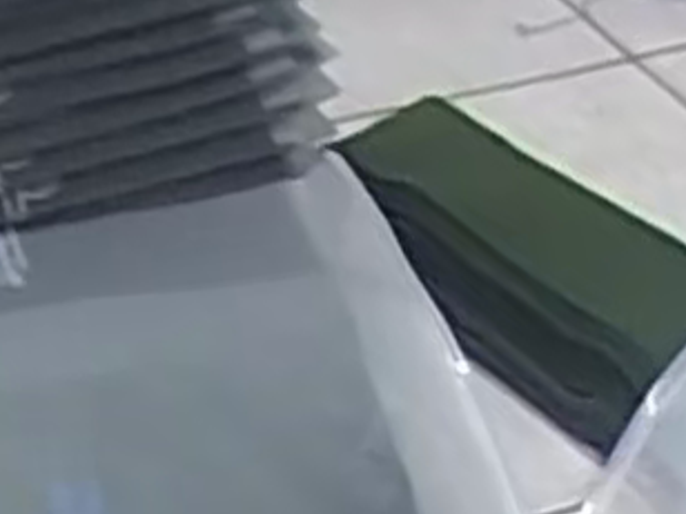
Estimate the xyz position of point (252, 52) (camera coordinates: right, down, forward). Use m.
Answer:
(-0.051, -0.117, 0.932)

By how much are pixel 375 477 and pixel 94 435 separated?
12.3 cm

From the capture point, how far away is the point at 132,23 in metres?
0.895

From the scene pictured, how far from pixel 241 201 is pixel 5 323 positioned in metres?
0.160

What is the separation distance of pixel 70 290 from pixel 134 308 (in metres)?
0.034

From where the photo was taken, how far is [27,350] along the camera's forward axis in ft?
2.402

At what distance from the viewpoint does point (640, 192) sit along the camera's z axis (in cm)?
108.4

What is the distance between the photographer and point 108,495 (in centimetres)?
67.8

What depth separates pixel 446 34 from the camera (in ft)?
4.133

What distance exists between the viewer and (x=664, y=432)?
0.779 m

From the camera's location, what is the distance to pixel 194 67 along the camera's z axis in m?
0.924

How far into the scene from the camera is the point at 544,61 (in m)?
1.213

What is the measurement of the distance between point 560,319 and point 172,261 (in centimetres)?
22.1

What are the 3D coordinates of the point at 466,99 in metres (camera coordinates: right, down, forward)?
(0.089, -0.113, 1.163)

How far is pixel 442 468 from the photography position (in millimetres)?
700

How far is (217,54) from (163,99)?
4.0 centimetres

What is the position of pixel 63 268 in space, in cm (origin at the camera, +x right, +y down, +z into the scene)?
(-13.5, 0.6, 78.7)
